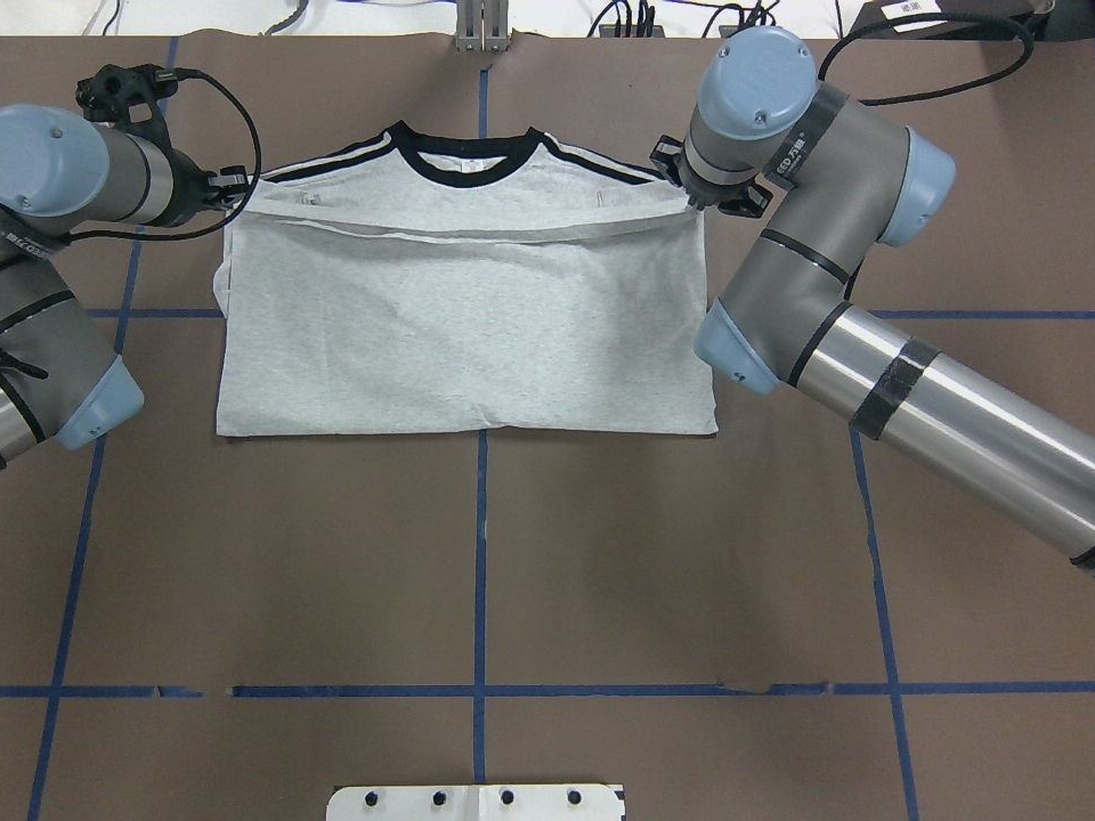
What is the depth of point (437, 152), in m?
0.975
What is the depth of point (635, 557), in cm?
80.2
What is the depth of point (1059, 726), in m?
0.755
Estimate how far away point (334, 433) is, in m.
0.848
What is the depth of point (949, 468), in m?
0.552
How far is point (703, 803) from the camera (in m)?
0.726
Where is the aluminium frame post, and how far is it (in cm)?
(483, 25), 99.1 cm
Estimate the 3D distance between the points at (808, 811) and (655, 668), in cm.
18.0
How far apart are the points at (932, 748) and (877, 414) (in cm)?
38.4
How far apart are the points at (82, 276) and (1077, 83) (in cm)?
125.0
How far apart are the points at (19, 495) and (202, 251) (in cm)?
32.7
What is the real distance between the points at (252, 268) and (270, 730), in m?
0.482
